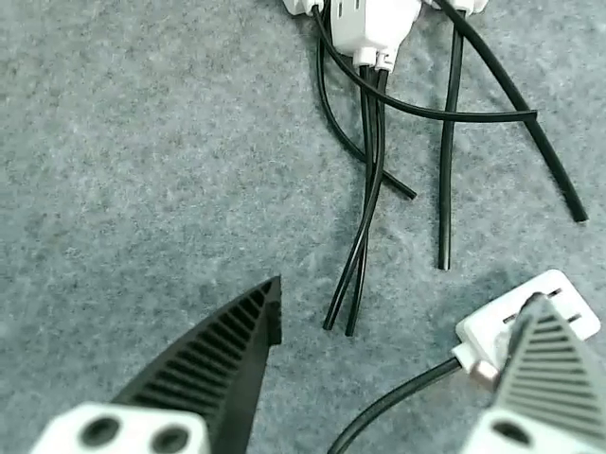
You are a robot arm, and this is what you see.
> Less than 4 inches from the camera: is that where the point at column 291, row 376 is?
No.
> How far away from the viewer does the point at column 274, row 339 sit? Measure in inches. Leave out the unit.
4.8
> Depth of the point at column 53, row 309 from the viewer? Measure in inches. Leave out the unit.
8.0
> Depth to the point at column 535, row 386, please. Measure in inches. Leave out the unit.
3.0
> Are the camera and the point at column 550, row 41 separated by more than 4 inches?
Yes.
> Say the depth of the point at column 585, row 43. Measure in inches. Leave out the unit.
8.4
> How far away does the point at column 152, row 254 sit from the point where this was shot? Measure in inches. Leave out the unit.
8.1
